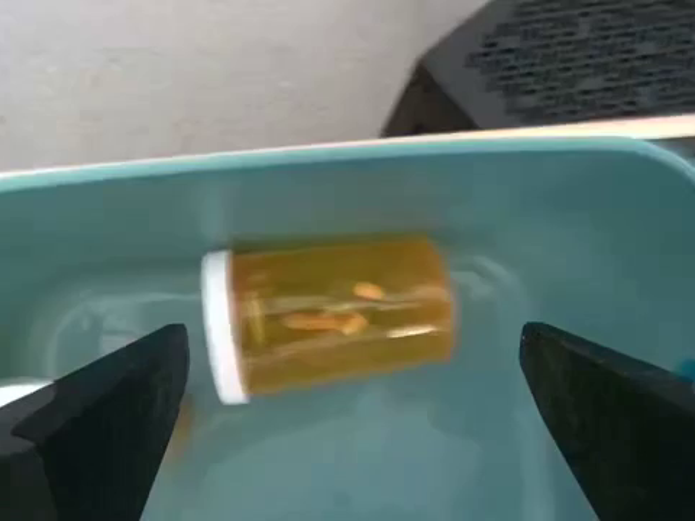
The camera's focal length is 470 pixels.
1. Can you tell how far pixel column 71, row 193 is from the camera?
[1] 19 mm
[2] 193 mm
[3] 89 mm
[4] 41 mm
3
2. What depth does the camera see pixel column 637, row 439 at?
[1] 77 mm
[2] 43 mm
1
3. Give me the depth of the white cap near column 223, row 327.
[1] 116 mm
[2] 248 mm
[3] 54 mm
1
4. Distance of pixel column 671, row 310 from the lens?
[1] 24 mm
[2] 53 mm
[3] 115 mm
3
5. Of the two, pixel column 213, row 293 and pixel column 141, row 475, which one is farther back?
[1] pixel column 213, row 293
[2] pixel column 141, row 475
1
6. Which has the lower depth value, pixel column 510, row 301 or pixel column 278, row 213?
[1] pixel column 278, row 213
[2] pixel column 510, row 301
1
